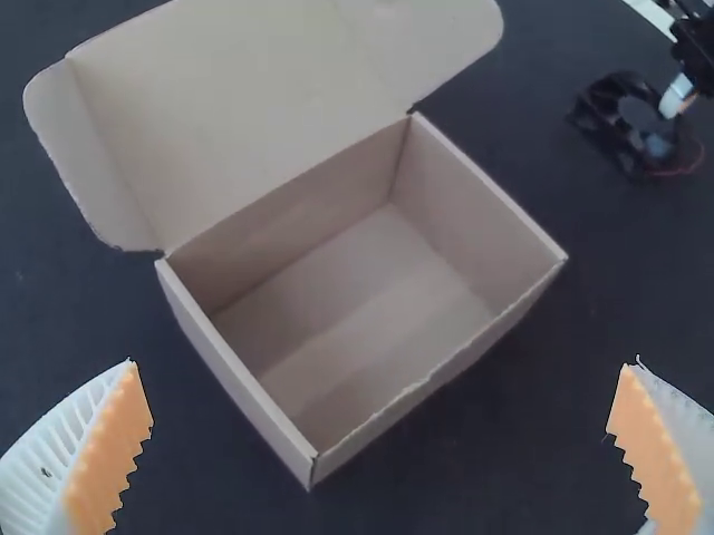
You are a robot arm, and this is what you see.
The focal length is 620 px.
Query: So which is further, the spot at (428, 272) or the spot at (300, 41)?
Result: spot at (428, 272)
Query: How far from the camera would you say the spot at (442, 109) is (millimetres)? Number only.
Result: 487
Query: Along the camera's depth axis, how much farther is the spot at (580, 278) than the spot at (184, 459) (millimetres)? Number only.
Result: 101
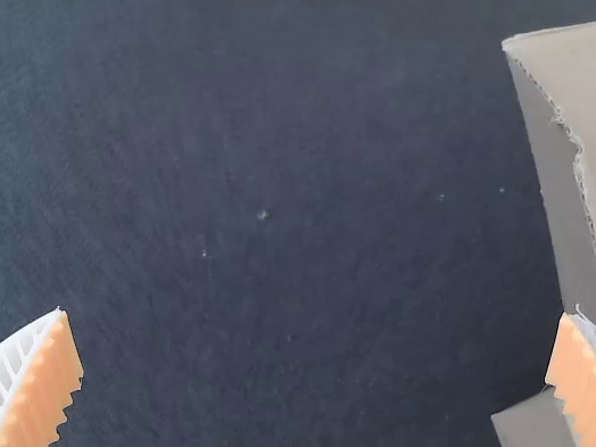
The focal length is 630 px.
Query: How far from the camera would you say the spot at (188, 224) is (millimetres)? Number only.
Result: 323
